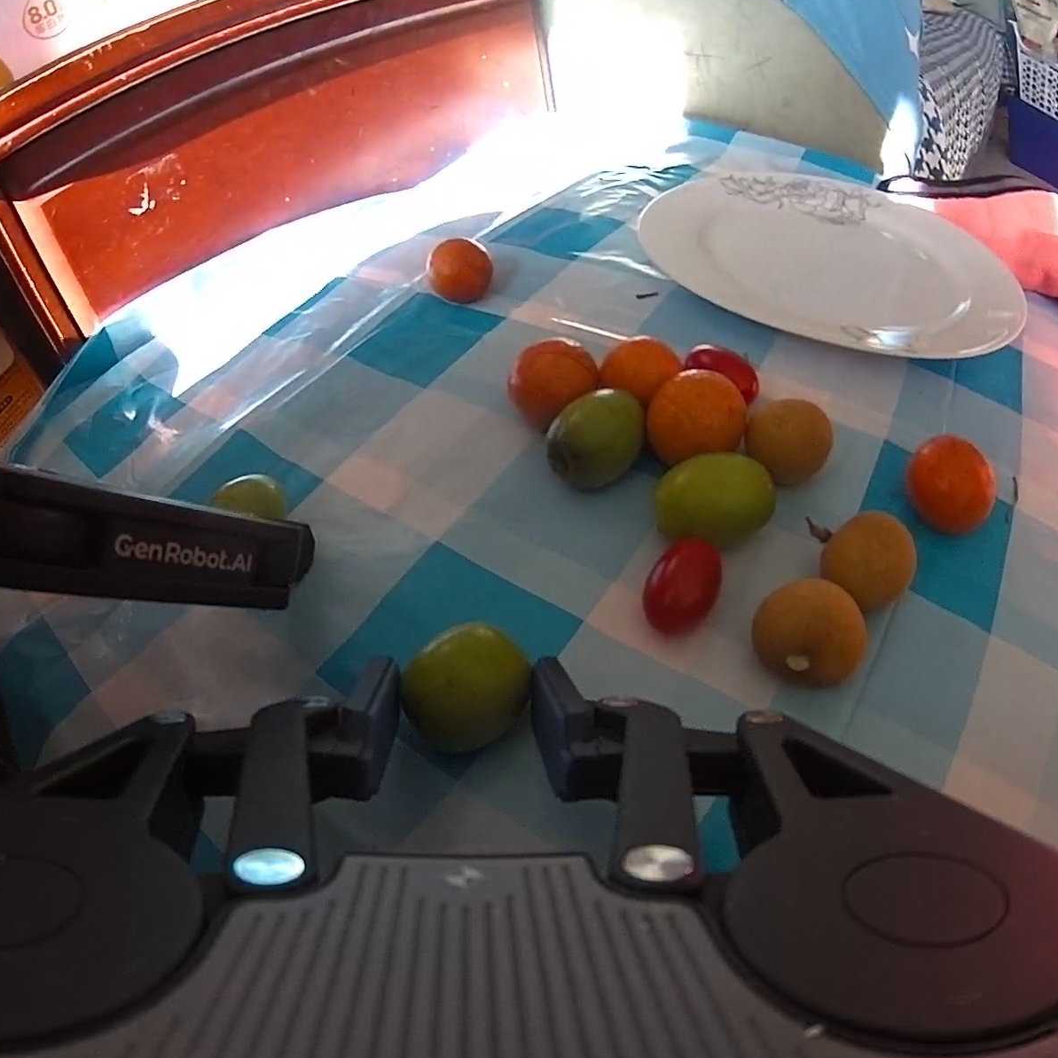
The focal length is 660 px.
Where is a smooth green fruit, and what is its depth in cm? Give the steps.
Position in the image: (466, 697)
Opposite edges: (418, 730), (517, 644)
Apparent span = √((517 - 418)² + (730 - 644)²) = 131 px
True span ≈ 2.9 cm
Depth = focal length × true span / apparent span = 660 × 2.9 / 131 = 14.6 cm
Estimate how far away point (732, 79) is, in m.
0.397
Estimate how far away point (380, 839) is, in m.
0.153
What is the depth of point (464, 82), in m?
0.430
